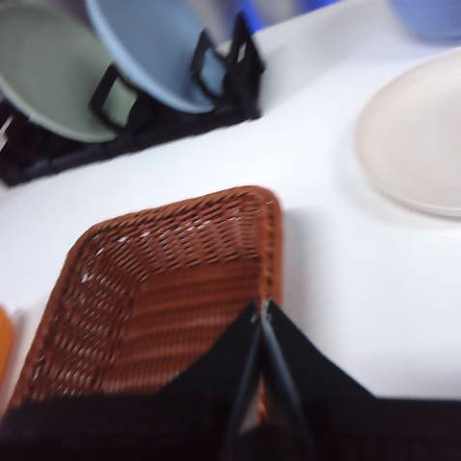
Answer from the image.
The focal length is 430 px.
left/right shift for the basket @ (155, 282): left: 0.097 m
depth of the basket @ (155, 282): 0.395 m
